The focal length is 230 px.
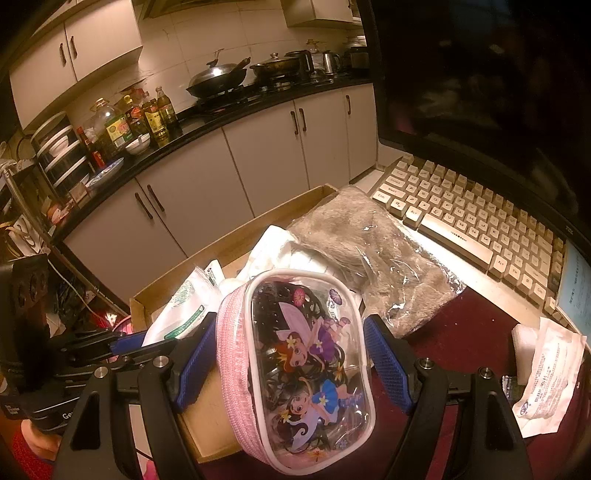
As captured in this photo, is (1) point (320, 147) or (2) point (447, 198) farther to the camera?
(1) point (320, 147)

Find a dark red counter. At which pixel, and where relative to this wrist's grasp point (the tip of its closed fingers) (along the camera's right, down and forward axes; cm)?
(461, 339), offset (16.9, 4.9, 3.9)

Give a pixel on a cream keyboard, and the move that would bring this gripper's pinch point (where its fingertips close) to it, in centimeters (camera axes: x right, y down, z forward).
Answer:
[476, 218], offset (23.7, -8.2, 8.8)

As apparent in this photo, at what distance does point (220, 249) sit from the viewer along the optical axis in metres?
0.268

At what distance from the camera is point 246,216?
1092 millimetres

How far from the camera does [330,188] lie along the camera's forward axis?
29.2cm

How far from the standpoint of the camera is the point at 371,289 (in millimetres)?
180

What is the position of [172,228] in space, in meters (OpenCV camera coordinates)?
(-0.496, -0.106, 0.848)

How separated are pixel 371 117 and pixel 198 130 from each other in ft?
3.909

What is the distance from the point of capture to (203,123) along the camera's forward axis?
73.0cm

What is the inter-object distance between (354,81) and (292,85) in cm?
39.9

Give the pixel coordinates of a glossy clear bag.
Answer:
(373, 254)

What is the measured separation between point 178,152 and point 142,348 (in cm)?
79.3

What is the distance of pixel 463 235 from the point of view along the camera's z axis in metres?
0.214

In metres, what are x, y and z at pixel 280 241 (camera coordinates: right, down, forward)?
(-0.012, -0.014, 0.257)

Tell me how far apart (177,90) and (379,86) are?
47.47 inches

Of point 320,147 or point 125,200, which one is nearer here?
point 125,200

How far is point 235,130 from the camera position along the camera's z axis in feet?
2.654

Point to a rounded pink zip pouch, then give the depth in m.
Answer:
(306, 369), 0.087 m

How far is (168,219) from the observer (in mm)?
817

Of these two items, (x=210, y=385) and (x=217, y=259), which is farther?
(x=217, y=259)
